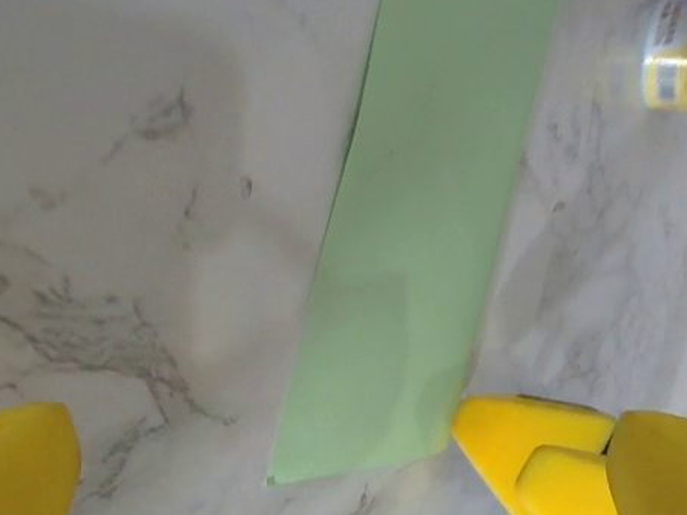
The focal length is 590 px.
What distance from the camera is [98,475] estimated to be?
12.4cm

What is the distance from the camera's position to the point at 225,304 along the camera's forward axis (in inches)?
5.54

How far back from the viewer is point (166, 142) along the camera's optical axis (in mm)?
118

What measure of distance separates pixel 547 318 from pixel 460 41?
0.587 ft

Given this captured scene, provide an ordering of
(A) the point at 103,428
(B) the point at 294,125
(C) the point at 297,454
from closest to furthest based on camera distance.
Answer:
(A) the point at 103,428, (B) the point at 294,125, (C) the point at 297,454

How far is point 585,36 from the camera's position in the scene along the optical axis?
27.0cm

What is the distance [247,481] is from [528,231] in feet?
0.563

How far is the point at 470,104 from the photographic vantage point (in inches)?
8.07

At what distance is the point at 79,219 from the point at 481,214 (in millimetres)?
160

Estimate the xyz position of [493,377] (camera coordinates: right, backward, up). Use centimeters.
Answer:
(7.1, -28.0, -5.7)

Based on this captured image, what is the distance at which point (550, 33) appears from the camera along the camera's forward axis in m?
0.241

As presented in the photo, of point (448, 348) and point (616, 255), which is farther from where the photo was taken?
point (616, 255)

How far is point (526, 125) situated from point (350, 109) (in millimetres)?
113

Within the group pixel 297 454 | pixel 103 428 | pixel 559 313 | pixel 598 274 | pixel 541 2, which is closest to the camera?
pixel 103 428

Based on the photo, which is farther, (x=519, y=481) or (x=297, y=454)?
(x=297, y=454)

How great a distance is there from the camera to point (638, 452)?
8.6 cm

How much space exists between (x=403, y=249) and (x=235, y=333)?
70 mm

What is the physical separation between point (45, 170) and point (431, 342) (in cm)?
15.7

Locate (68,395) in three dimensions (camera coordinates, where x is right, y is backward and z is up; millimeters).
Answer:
(-54, -115, -27)

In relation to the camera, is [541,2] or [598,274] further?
[598,274]

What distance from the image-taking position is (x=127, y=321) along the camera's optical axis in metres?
0.121

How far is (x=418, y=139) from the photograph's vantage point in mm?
186

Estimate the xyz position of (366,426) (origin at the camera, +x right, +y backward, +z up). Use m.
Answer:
(0.008, -0.203, -0.058)
